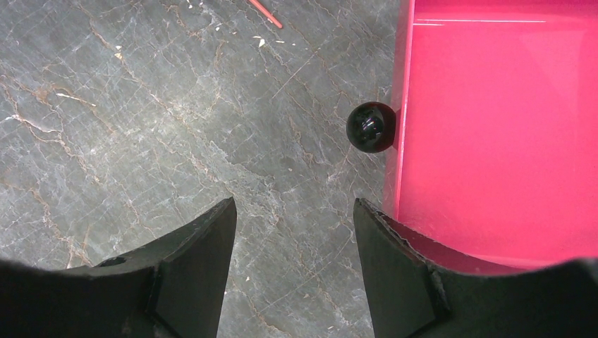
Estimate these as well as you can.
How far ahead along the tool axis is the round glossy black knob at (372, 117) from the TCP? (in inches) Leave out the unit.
2.0

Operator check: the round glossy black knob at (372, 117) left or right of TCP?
right

